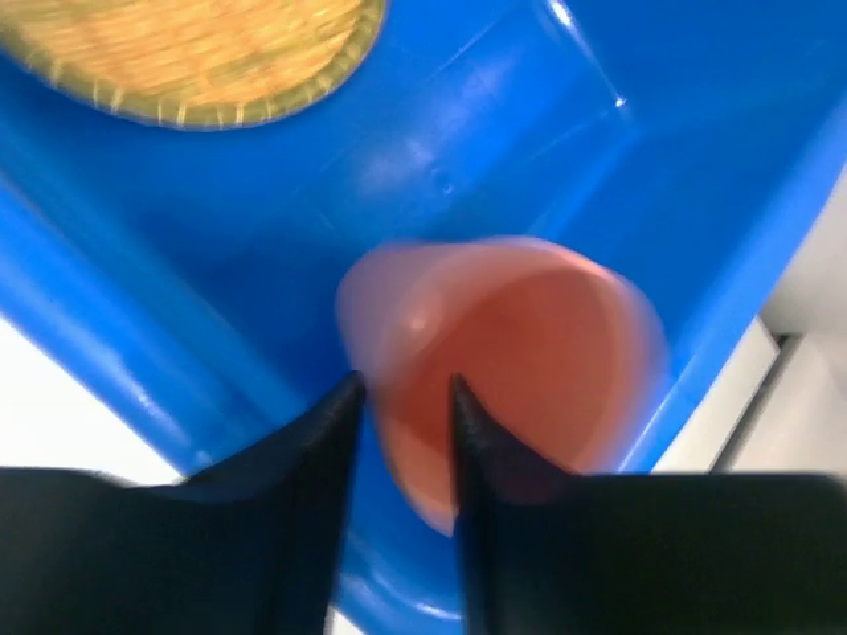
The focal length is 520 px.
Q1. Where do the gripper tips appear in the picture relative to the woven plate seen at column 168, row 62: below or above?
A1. below

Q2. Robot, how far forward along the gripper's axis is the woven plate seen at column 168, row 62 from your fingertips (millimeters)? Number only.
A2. 144

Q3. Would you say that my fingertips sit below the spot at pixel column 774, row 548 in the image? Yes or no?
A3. no

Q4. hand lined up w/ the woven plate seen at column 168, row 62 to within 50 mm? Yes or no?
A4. no

